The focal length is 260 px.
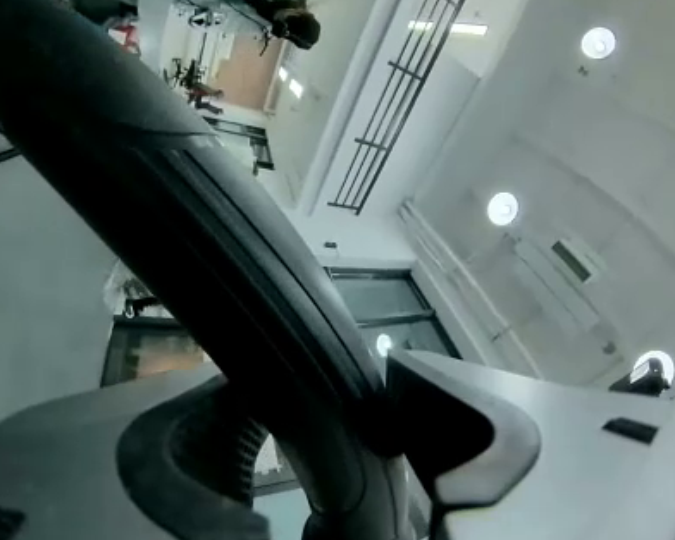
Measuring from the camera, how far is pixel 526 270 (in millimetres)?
3583

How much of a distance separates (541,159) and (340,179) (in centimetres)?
355.9

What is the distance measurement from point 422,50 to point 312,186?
276.2 cm

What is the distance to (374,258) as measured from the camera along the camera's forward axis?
168.90 inches

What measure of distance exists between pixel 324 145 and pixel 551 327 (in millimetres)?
4298

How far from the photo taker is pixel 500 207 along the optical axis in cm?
361.3

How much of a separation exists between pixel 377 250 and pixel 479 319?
2017 millimetres

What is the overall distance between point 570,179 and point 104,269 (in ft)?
20.258

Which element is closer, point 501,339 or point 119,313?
point 119,313

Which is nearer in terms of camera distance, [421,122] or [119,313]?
[119,313]

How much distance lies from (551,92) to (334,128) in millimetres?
3959

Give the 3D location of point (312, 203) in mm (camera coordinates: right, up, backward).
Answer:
(-428, 1131, -4326)

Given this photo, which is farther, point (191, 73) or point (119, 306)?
point (191, 73)

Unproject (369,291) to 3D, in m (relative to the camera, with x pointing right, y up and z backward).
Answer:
(0.526, -0.361, -4.338)

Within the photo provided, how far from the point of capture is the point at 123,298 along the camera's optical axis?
2326 mm

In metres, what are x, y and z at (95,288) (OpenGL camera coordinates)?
(-2.080, -0.236, -1.781)

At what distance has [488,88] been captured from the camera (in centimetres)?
349.6

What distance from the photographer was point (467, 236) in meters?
4.709

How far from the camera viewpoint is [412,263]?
4.762 metres

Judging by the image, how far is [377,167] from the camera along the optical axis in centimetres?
437.8

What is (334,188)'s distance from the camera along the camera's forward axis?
4250mm
